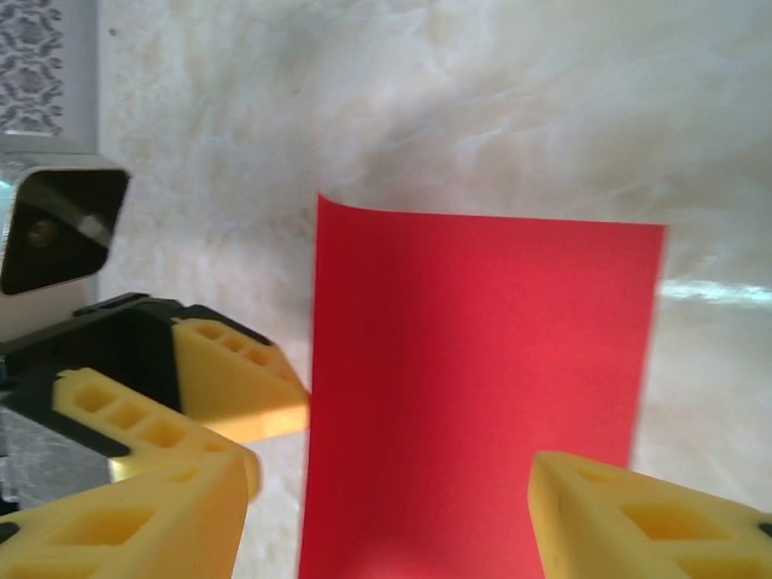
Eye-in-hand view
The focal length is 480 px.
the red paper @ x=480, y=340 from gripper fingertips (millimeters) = 90
